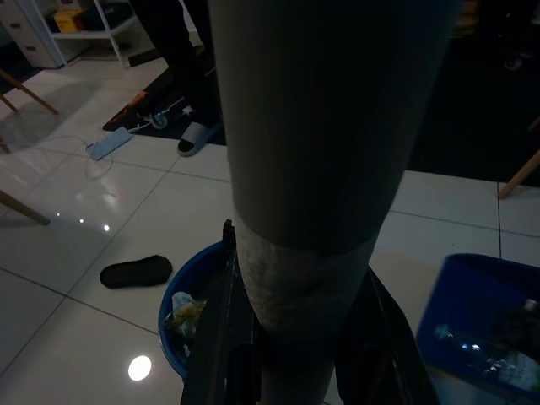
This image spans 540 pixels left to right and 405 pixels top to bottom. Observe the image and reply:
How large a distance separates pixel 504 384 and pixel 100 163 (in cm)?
149.4

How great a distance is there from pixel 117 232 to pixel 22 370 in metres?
0.445

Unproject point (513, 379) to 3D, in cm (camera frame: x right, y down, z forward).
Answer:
(41.8, 30.7, 59.2)

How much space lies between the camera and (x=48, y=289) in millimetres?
1034

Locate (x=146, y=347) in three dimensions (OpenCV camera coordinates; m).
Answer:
(-0.316, 0.366, 0.861)

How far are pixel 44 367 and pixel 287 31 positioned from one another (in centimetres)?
110.4

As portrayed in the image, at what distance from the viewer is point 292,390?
0.082 meters

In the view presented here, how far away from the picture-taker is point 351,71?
45mm

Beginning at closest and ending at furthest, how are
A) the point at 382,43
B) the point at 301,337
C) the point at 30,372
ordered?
the point at 382,43, the point at 301,337, the point at 30,372

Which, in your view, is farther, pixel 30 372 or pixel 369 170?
pixel 30 372

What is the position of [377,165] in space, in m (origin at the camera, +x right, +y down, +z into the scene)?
(0.017, -0.006, 0.056)

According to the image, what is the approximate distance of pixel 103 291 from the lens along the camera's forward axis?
3.266 ft

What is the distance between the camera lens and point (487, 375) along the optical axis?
2.065 feet

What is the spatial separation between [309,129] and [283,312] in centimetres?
3.2

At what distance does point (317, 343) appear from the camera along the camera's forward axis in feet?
0.225

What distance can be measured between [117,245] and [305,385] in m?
1.150

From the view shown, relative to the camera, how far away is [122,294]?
0.977m

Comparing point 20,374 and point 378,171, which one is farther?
point 20,374

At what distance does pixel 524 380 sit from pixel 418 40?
0.748 meters

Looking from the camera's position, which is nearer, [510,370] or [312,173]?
[312,173]

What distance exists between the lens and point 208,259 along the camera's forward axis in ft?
2.245

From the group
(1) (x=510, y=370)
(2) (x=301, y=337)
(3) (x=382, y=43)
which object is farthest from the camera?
(1) (x=510, y=370)

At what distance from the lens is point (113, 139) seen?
1.518 metres
